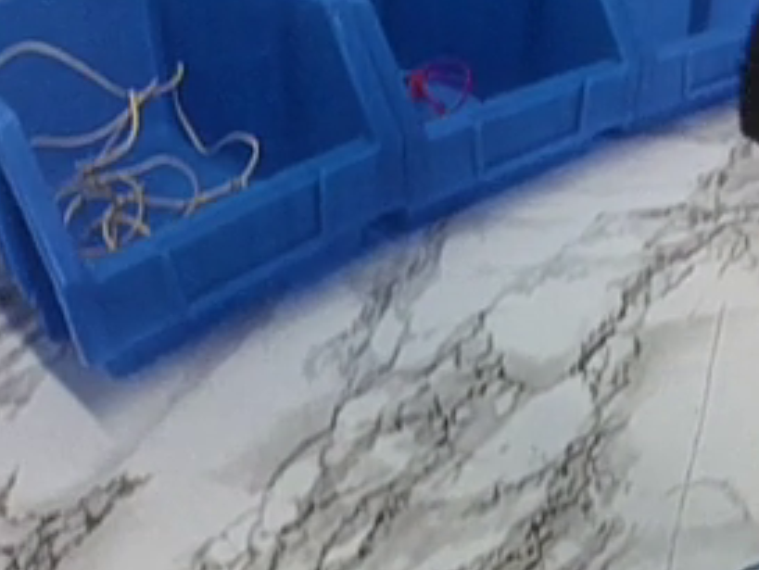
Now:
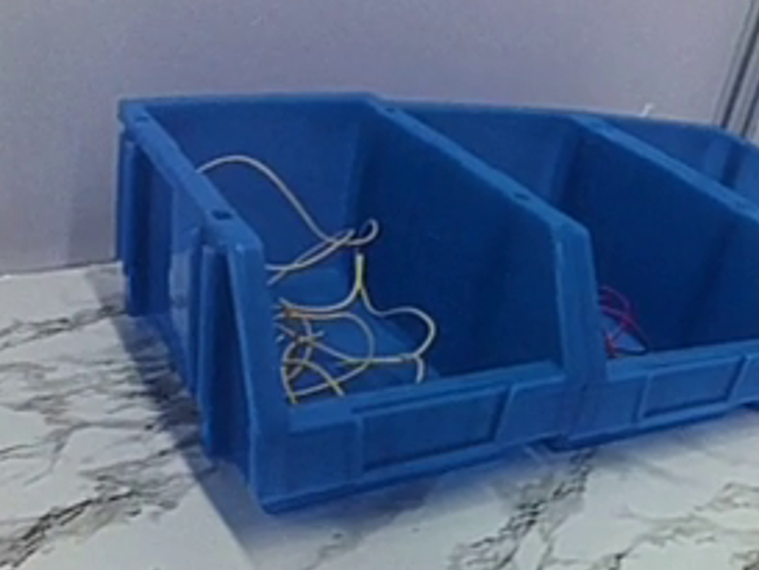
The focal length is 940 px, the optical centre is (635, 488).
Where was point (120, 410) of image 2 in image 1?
out of view
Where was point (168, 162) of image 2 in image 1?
out of view
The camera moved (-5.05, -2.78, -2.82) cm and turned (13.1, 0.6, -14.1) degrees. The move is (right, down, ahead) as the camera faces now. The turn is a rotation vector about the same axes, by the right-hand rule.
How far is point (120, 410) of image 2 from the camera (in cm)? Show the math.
Match in image 1: out of view, so can't triangulate
Depth by eye: about 39.0 cm
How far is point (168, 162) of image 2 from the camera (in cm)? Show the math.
Match in image 1: out of view, so can't triangulate
Depth by eye: about 35.3 cm
